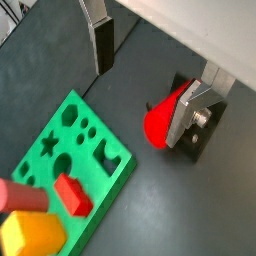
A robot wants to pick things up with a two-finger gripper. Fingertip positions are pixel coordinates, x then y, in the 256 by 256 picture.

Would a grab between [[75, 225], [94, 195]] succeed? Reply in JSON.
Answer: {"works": true}

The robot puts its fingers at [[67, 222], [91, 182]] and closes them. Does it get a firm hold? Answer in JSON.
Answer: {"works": true}

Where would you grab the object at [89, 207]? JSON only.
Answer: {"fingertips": [[65, 211], [85, 181]]}

